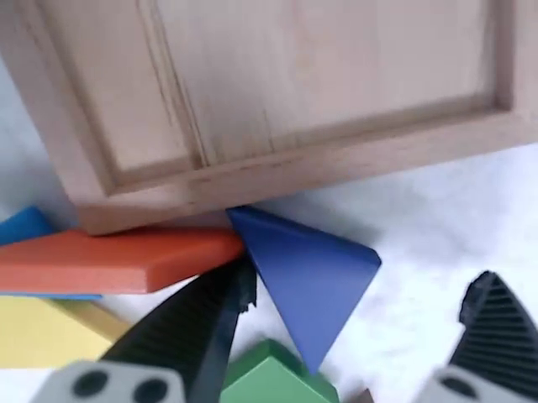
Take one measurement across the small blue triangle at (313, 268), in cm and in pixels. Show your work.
Real span ~ 3.2 cm
Edges: (269, 292), (361, 244)
Span in the image = sqrt((361 - 269)**2 + (292 - 244)**2) = 104 px
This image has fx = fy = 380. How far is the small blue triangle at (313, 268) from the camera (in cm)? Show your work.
Depth = focal length * real span / span in the image = 380 * 3.2 / 104 = 11.7 cm
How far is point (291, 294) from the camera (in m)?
0.119
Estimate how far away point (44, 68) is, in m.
0.088
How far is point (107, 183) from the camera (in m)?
0.102
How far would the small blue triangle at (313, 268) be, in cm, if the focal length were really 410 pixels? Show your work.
Depth = focal length * real span / span in the image = 410 * 3.2 / 104 = 12.6 cm
